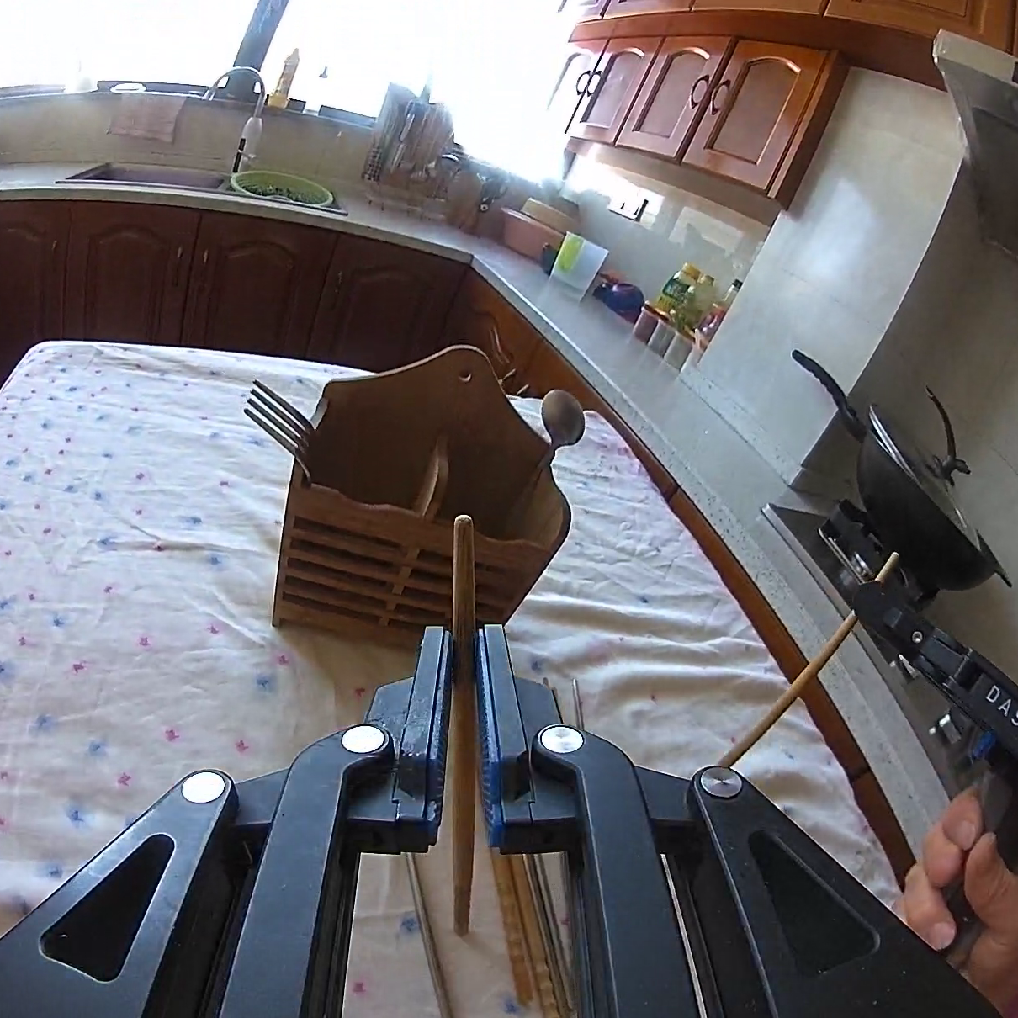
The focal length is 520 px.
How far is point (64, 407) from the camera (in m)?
0.38
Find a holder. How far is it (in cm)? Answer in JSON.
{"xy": [420, 538], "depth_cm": 27.0}
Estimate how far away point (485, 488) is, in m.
0.32
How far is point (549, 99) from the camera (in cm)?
143.1
